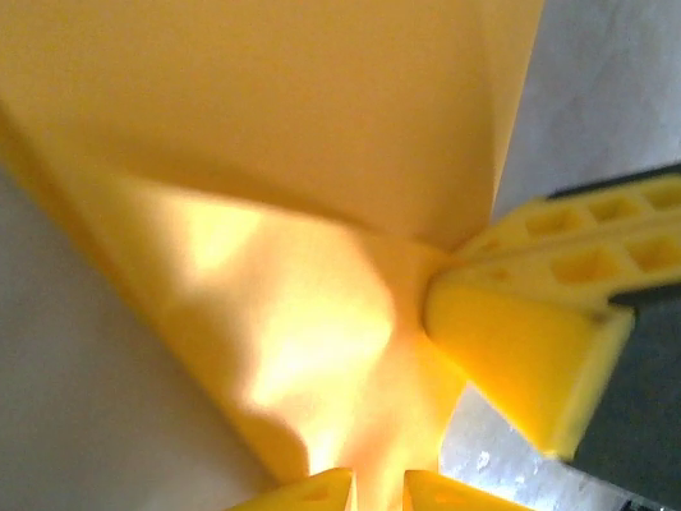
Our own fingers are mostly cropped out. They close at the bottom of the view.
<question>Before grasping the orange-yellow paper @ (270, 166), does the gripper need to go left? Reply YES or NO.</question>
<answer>YES</answer>
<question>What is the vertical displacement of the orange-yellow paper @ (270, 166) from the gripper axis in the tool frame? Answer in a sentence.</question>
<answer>The up/down move of the end effector in its own frame that lines it up with the orange-yellow paper @ (270, 166) is 5.9 centimeters up.</answer>
